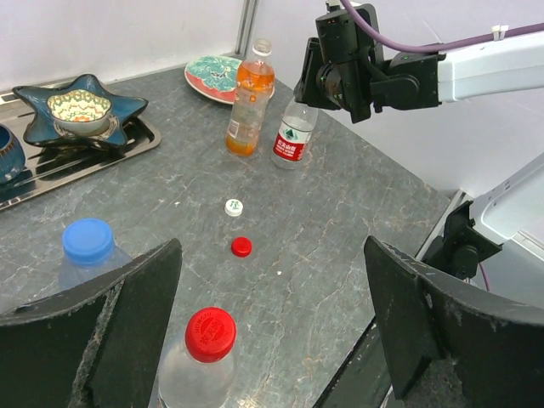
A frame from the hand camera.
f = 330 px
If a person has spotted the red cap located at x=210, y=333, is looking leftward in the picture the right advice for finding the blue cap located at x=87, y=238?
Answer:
yes
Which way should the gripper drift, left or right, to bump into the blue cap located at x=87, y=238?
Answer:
left
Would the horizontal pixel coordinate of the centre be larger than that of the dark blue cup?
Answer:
yes
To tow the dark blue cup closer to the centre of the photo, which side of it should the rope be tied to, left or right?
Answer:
right
